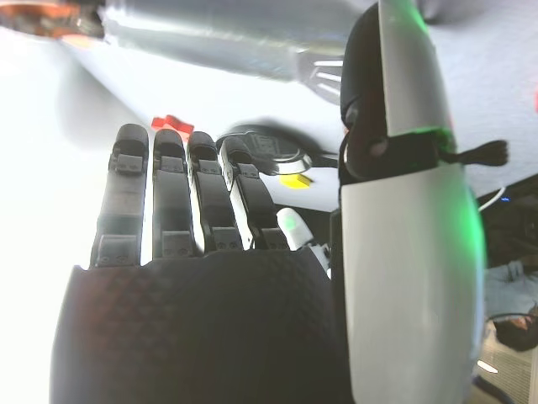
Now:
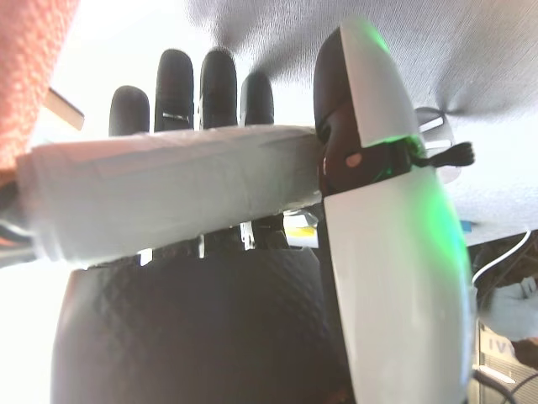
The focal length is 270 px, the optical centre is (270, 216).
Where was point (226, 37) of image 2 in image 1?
out of view
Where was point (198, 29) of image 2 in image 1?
out of view
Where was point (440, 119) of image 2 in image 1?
hidden
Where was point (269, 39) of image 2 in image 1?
out of view
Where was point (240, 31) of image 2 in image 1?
out of view
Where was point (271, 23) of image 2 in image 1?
out of view
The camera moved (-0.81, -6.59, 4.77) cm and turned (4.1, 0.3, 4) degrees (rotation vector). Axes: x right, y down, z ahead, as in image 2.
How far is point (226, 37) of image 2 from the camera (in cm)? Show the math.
Same point in image 1: out of view, so can't triangulate
Depth by eye ≈ 13.0 cm
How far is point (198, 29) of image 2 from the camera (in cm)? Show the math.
Same point in image 1: out of view, so can't triangulate
Depth by eye ≈ 12.6 cm
